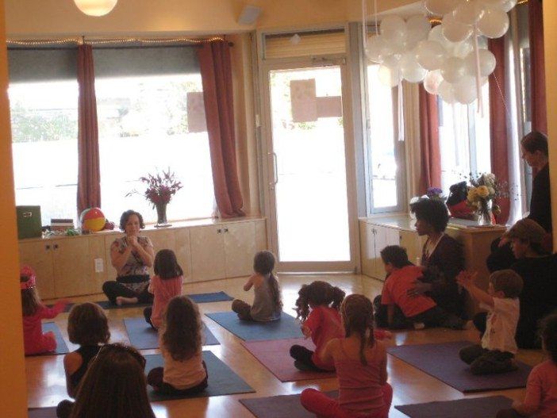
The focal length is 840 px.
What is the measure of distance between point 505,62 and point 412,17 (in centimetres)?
166

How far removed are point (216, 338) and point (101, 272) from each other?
262cm

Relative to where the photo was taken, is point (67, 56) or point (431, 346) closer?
point (431, 346)

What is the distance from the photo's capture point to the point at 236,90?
9.64 metres

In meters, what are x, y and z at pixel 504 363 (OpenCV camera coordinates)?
(1.37, 0.94, 5.09)

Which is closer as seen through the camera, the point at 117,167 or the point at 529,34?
the point at 529,34

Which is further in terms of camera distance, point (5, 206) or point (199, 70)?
point (199, 70)

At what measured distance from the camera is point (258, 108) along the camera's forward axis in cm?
942

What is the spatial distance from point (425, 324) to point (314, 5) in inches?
161

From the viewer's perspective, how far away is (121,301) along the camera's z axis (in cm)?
802

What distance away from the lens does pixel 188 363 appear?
495cm

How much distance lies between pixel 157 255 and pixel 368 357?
3073 millimetres

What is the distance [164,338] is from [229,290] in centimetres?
365

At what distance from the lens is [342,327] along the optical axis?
17.3ft

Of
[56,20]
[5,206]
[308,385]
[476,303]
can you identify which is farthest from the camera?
[56,20]

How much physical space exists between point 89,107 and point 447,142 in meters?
3.94

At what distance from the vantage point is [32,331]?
20.4 ft

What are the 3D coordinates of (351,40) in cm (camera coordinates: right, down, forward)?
(79, -182, 907)

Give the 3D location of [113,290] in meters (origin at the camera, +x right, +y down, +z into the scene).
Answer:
(-1.59, 0.79, 8.08)

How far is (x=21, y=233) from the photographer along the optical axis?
8.48 m

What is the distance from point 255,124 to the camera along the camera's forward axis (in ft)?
31.3

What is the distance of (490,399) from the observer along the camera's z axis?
462 centimetres

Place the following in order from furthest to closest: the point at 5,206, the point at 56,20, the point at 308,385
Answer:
the point at 56,20 → the point at 308,385 → the point at 5,206
